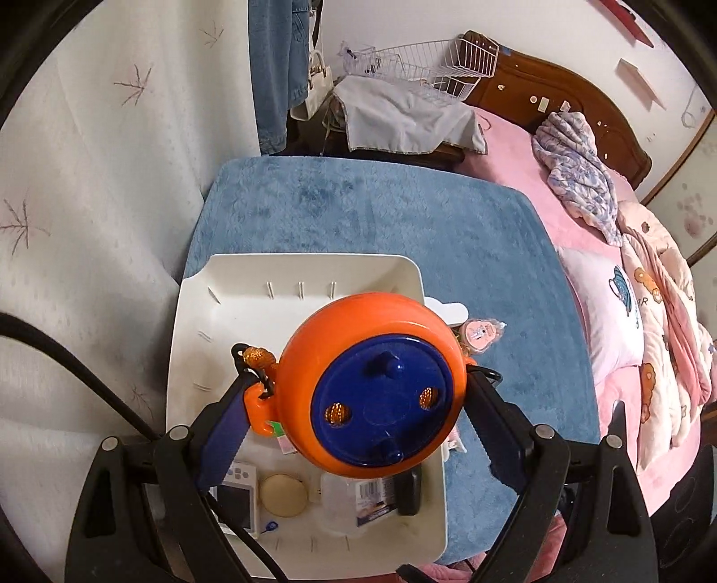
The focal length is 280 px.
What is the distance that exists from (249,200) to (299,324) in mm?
223

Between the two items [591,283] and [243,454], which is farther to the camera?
[591,283]

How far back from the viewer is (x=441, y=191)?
468mm

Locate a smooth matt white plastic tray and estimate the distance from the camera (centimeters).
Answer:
[250,278], 29.0 centimeters

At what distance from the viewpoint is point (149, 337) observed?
0.284 meters

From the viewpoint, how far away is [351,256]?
10.78 inches

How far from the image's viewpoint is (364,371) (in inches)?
3.44

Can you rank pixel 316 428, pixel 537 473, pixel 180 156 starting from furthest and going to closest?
pixel 180 156 > pixel 316 428 > pixel 537 473

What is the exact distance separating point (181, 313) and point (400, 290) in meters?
0.233

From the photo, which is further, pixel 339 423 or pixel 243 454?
pixel 243 454

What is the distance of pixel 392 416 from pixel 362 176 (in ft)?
1.442

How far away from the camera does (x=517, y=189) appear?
0.739 meters

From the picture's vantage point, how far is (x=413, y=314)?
0.091 m

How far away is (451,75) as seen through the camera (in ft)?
2.534

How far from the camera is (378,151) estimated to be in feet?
2.725

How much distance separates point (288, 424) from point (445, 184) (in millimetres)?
510

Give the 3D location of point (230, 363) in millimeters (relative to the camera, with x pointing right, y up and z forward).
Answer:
(-148, -73, 287)

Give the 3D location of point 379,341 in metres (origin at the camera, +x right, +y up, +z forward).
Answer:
(0.007, -0.013, 0.086)
